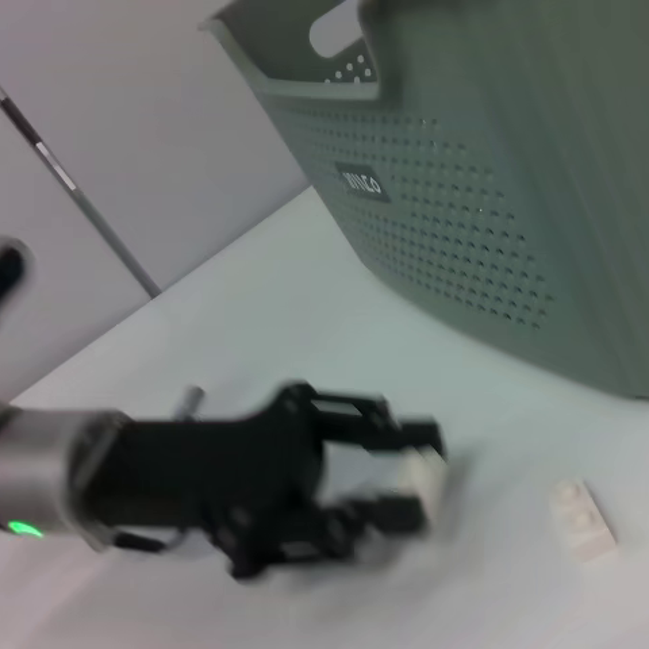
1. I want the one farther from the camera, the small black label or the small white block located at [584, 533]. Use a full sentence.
Checking the small black label against the small white block located at [584, 533], the farther from the camera turns out to be the small black label.
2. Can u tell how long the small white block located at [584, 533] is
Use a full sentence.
The estimate for the length of the small white block located at [584, 533] is 3.3 centimetres.
